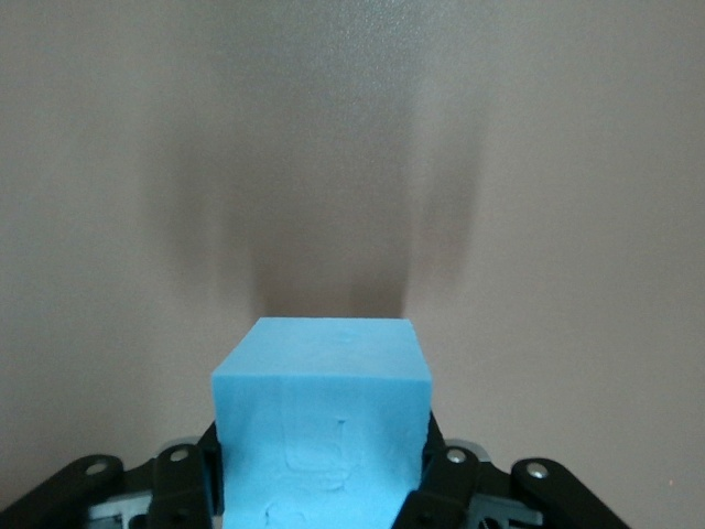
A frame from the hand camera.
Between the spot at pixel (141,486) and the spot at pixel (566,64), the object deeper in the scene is the spot at pixel (566,64).
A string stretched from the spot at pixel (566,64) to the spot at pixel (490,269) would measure 9 centimeters.
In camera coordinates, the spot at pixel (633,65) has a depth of 18 centimeters.
